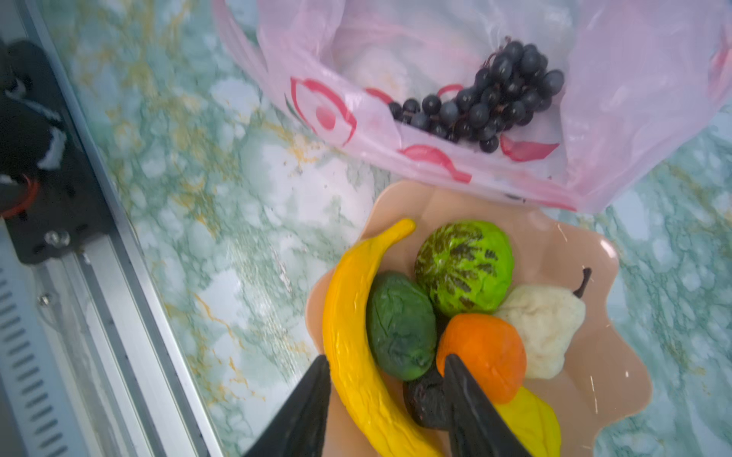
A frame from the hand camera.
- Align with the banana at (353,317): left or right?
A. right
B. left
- B
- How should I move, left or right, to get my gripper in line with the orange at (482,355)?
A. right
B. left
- A
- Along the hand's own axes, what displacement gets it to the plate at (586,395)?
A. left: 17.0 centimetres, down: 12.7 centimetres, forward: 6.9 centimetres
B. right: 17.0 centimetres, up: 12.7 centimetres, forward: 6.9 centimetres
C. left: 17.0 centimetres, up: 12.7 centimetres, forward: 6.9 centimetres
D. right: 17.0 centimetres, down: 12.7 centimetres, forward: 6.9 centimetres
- D
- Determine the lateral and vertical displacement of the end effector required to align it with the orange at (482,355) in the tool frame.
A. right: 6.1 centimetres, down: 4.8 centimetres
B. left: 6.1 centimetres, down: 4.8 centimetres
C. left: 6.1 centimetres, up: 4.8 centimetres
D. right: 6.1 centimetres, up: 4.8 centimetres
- A
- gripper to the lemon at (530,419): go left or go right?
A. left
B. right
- B
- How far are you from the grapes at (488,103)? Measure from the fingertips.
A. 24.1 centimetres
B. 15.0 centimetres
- A
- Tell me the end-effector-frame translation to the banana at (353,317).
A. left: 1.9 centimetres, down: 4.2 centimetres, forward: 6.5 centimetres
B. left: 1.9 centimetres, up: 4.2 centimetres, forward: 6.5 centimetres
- A
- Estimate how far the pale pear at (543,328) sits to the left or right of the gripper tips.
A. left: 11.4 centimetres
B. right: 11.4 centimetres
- B
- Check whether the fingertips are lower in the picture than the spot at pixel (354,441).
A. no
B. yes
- A
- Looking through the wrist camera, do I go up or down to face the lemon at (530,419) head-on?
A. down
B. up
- A
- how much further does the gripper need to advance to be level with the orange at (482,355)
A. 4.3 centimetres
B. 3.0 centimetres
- A
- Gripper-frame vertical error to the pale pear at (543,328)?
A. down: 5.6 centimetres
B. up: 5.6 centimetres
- A
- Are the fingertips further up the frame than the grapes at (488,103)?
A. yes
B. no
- B
